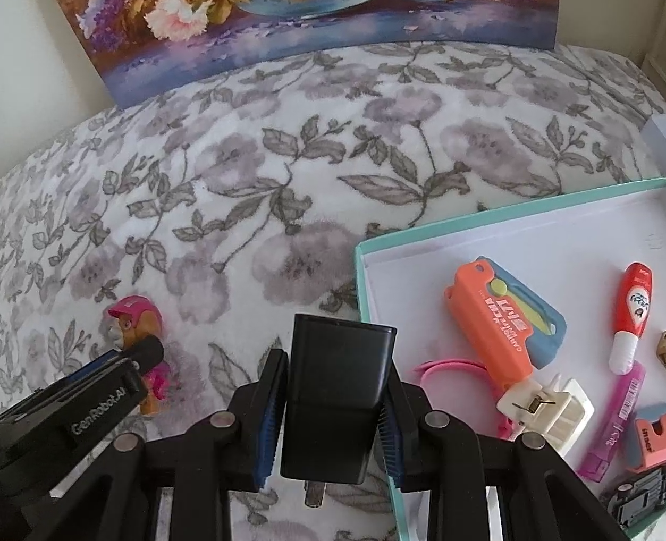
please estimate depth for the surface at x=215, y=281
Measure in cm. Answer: The depth is 22.5 centimetres.
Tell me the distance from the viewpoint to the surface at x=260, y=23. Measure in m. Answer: About 0.283 metres from the camera.
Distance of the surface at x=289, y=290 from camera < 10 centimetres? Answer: no
